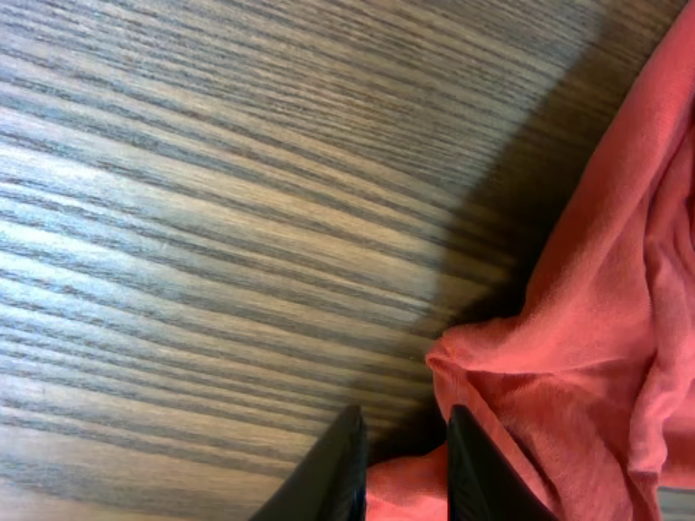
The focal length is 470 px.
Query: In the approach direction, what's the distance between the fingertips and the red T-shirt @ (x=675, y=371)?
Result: 4.6 centimeters from the fingertips.
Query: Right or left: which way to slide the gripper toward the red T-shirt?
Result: That's right.
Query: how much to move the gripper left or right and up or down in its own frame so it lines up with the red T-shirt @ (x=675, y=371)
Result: The gripper should go 8.4 centimeters to the right and 2.3 centimeters down.
